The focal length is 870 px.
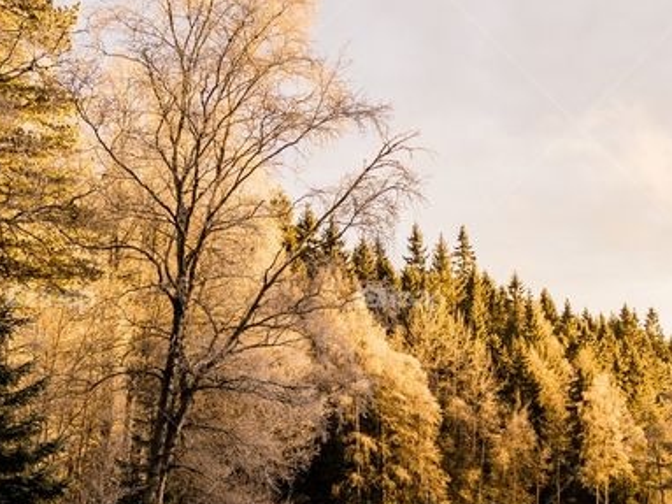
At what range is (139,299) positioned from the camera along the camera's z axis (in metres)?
24.1

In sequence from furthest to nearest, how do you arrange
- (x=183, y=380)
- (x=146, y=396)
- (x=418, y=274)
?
(x=418, y=274), (x=146, y=396), (x=183, y=380)

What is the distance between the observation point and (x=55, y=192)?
60.6ft

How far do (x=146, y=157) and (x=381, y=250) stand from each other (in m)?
5.79

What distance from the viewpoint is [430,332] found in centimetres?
5646

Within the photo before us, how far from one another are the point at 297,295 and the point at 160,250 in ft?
26.7

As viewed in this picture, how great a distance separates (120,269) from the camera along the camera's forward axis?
88.4ft

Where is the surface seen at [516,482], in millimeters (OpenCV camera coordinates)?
(12535, 15949, 58729)

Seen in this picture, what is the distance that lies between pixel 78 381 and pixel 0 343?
22.0ft

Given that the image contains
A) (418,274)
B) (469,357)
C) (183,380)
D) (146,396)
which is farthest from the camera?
(418,274)

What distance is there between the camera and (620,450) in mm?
61535

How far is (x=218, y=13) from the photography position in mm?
19235

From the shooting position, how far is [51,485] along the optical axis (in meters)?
12.4

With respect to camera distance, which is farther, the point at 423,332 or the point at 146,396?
the point at 423,332

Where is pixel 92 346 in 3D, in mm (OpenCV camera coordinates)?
(-7343, 2925, 26515)

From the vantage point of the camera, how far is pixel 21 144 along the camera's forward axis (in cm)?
1825

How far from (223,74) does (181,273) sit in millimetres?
4383

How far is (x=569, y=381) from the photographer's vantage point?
64.6 meters

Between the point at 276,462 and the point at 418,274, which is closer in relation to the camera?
the point at 276,462

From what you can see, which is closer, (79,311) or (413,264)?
(79,311)

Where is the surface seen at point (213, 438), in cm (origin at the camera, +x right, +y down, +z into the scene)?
(-327, 502, 2313)

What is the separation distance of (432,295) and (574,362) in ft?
48.9

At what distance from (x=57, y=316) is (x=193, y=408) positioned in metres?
7.29
